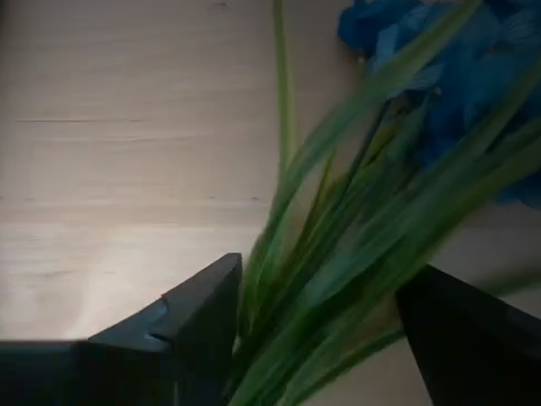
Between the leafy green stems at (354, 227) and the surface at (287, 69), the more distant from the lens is the surface at (287, 69).
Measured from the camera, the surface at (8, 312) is 0.12 meters away.
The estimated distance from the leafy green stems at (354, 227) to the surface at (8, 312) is 0.11 meters.
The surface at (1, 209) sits 0.13 meters from the camera.
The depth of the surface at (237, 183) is 0.12 meters.
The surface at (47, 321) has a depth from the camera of 0.12 meters.
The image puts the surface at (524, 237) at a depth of 0.11 meters.
